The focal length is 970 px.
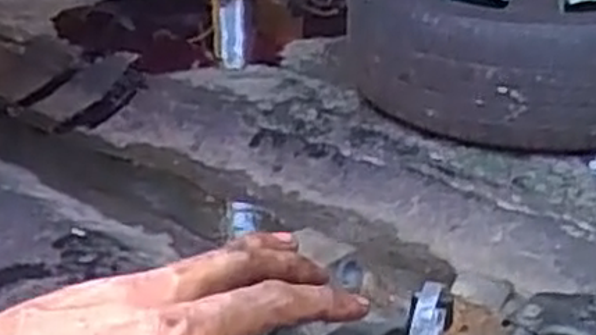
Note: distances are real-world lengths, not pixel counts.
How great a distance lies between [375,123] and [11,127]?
2.364ft

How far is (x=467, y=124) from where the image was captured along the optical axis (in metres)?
1.516

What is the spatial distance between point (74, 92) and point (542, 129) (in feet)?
3.086

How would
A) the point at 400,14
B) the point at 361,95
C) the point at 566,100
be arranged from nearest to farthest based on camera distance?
the point at 566,100, the point at 400,14, the point at 361,95

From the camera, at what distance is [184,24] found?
2.463m

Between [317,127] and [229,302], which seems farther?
[317,127]

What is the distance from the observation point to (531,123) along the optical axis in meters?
1.470

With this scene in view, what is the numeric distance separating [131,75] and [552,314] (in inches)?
59.85

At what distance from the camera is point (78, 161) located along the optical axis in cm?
173.2

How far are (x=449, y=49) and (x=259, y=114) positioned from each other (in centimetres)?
38.3

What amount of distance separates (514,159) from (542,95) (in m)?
0.124

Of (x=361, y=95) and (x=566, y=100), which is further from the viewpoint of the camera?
(x=361, y=95)

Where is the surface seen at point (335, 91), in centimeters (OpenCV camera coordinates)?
(6.9, -14.1, 178.4)

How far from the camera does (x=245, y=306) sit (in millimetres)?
375

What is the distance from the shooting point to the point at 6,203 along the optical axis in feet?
4.987

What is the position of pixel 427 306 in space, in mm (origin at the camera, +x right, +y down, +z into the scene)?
(51, 55, 382)

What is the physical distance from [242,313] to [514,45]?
1128mm

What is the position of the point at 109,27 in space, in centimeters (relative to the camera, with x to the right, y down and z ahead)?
(-47.7, -35.6, 247.4)

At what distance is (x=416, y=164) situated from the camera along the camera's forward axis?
59.97 inches

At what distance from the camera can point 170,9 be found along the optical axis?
242.6 cm

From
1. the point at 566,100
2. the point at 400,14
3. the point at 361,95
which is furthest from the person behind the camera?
the point at 361,95

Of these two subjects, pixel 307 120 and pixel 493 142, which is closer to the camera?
pixel 493 142

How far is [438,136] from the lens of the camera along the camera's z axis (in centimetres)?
155.9
